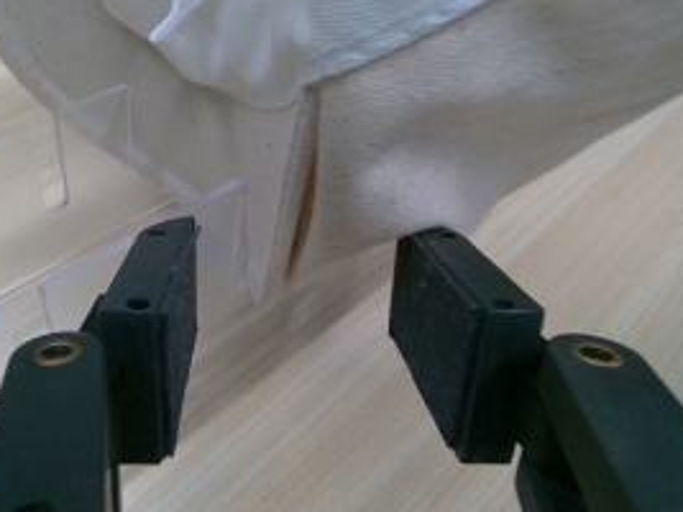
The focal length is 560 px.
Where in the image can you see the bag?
[487,113]

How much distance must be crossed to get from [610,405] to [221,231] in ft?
0.407

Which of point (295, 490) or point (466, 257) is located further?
point (295, 490)

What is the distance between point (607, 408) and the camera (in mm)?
69

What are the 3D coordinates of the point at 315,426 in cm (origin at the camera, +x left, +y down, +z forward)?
(0.9, 5.9, 19.4)

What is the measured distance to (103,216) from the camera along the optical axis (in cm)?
21.7

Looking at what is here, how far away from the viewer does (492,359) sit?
3.38 inches

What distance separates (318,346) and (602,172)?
196 millimetres

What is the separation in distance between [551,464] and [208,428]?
13.2 cm

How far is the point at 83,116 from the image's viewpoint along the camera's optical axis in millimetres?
184

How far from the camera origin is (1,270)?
0.193 m

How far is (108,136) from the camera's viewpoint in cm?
19.3

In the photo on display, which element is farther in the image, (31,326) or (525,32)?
(31,326)

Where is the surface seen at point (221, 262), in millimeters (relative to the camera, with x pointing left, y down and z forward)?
(40, 2, 182)

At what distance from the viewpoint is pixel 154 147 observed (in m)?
0.194

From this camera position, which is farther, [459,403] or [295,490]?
[295,490]

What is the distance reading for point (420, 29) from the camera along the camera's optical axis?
0.098 meters

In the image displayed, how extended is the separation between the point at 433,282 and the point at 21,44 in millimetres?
168
